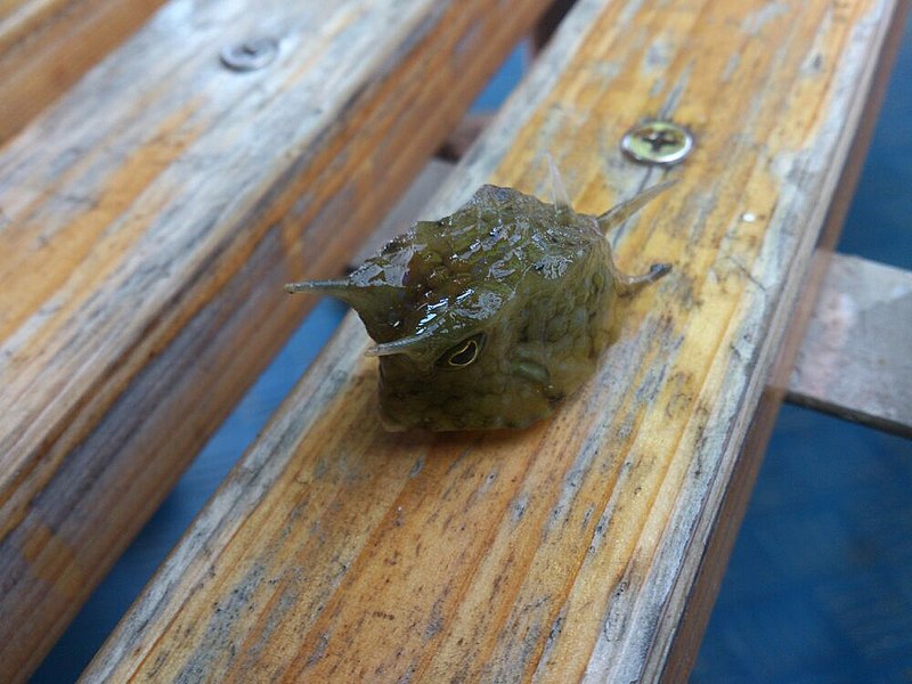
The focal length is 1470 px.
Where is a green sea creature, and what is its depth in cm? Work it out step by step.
Pixel: (490, 309)
Opposite edges: (381, 364), (668, 182)
Size in pixels = sqrt((668 - 381)^2 + (364 - 182)^2) = 340 px
Actual size ≈ 3.2 cm
Depth = focal length * actual size / size in pixels = 1470 * 3.2 / 340 = 13.8 cm
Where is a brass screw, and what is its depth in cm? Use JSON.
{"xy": [657, 143], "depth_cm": 17.1}
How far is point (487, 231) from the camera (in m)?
0.136
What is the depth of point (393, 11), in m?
0.196
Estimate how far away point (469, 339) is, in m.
0.132
